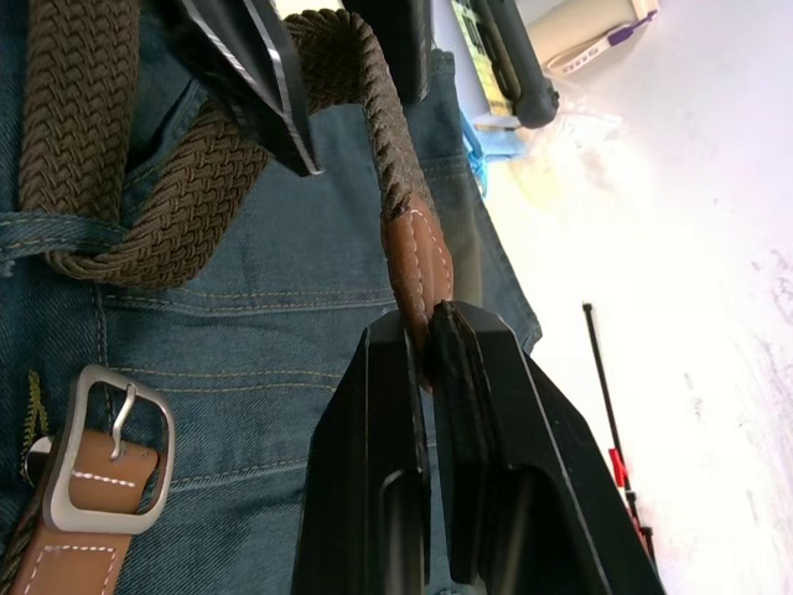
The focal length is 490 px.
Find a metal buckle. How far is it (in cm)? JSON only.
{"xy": [62, 515], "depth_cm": 12.9}
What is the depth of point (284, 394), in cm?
23.1
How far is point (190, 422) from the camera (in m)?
0.19
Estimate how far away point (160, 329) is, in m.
0.19
